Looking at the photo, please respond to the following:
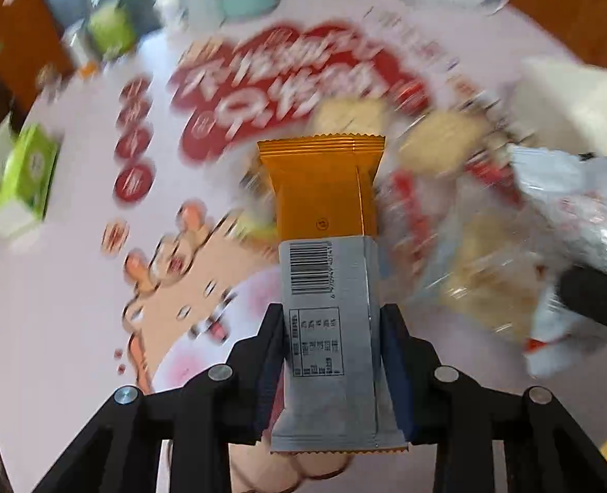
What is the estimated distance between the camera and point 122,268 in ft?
0.916

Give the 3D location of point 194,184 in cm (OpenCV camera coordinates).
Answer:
(-11.3, -6.3, 31.3)

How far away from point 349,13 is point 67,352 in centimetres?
64.9

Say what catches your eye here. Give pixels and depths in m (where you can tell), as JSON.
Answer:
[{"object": "green tissue box", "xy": [22, 183]}, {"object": "pink round table", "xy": [86, 204], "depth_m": 0.317}, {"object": "snack bag", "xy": [580, 214]}]

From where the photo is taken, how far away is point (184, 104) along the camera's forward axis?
14.63 inches

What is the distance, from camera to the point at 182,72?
406 millimetres

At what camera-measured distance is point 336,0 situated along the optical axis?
48.6 centimetres

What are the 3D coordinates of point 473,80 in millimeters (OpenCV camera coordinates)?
(241, -239, 367)

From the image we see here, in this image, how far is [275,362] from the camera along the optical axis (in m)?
0.095

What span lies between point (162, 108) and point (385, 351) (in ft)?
1.348

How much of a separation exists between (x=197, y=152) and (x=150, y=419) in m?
0.313

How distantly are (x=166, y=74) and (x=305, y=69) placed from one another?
219 mm

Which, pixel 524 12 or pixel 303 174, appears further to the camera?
pixel 524 12

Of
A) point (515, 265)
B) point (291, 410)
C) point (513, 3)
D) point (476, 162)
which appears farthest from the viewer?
point (513, 3)

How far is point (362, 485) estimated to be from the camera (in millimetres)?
191

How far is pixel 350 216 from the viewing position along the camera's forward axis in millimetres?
113

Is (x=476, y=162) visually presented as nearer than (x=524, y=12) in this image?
Yes

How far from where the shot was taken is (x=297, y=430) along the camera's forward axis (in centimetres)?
10.3
